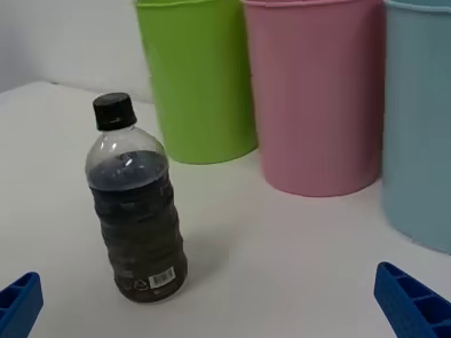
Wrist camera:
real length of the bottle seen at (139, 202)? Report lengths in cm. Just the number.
18.6

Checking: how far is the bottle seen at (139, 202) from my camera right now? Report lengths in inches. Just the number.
14.1

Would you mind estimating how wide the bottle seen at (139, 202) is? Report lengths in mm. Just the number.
66

